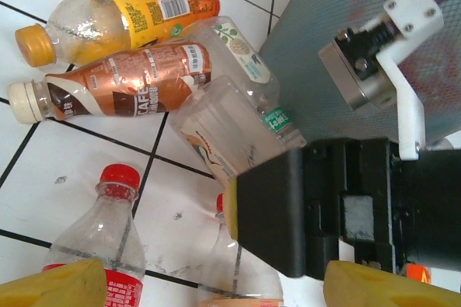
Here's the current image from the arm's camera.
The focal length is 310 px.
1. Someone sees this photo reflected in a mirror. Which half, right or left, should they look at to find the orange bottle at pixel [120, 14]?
right
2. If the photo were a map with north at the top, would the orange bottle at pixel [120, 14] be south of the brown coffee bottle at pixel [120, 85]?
no
